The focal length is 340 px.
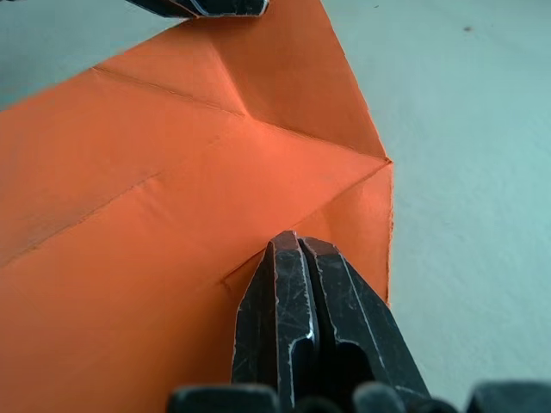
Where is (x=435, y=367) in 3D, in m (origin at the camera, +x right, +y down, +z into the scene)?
(0.043, 0.044, 0.089)

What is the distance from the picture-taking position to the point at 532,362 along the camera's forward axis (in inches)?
3.45

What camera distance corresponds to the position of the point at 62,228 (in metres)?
0.107

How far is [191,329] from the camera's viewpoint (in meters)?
0.091

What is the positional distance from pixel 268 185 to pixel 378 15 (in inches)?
4.19

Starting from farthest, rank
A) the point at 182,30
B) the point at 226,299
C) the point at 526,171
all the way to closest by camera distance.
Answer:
the point at 182,30, the point at 526,171, the point at 226,299

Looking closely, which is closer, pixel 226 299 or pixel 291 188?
pixel 226 299

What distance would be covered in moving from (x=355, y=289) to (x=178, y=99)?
102 millimetres

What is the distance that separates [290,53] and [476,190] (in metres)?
0.082

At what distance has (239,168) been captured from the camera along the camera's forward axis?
0.122m

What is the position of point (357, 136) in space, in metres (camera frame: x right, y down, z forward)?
(0.031, -0.025, 0.126)

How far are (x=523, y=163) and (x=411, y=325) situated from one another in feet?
0.235

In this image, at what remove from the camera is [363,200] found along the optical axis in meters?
0.115

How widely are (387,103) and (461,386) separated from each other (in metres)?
0.096

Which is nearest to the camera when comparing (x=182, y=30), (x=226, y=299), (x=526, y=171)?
(x=226, y=299)

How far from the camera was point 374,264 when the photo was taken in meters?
0.104

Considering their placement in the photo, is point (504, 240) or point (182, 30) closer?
point (504, 240)

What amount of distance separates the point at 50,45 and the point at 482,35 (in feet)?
0.699

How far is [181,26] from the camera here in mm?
140

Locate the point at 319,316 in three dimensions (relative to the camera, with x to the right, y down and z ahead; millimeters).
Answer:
(8, 21, 64)

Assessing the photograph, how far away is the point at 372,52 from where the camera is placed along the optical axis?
5.67 inches

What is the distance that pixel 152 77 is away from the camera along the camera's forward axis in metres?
0.135

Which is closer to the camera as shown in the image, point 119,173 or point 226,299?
point 226,299
